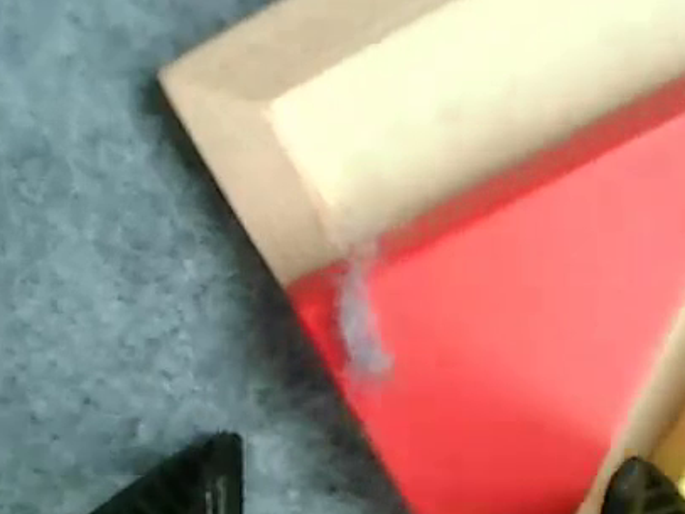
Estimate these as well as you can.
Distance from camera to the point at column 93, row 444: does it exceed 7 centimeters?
Yes
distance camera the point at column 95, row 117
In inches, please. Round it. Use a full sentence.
The camera sees the point at column 95, row 117 at a depth of 4 inches.
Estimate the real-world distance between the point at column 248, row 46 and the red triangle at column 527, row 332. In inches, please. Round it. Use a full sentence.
The Euclidean distance from the point at column 248, row 46 to the red triangle at column 527, row 332 measures 2 inches.
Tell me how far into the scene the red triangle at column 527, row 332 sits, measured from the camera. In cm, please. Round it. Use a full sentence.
The distance between the lens and the red triangle at column 527, row 332 is 10 centimeters.
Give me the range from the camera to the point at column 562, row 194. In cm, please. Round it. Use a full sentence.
Relative to the camera, the point at column 562, row 194 sits at a depth of 9 centimeters.
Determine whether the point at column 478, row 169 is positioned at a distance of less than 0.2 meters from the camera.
Yes
